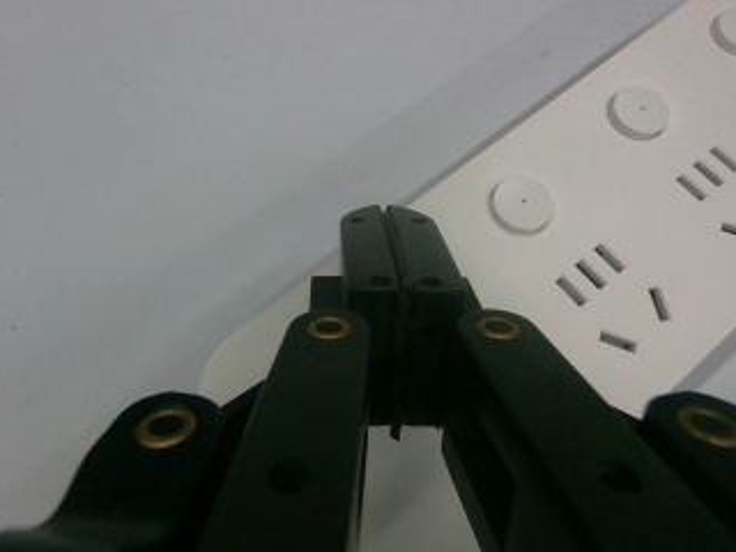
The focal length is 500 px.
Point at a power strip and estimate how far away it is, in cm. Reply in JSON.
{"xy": [633, 217], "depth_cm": 11.8}
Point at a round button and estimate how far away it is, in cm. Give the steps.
Location: (520, 201)
Edges: (500, 182), (544, 226)
Apparent span = sqrt((544 - 500)^2 + (226 - 182)^2) = 62 px
Real span: about 1.4 cm
Depth = focal length * real span / apparent span = 500 * 1.4 / 62 = 11.3 cm
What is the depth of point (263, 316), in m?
0.11
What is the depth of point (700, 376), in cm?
13.5
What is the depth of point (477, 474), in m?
0.07
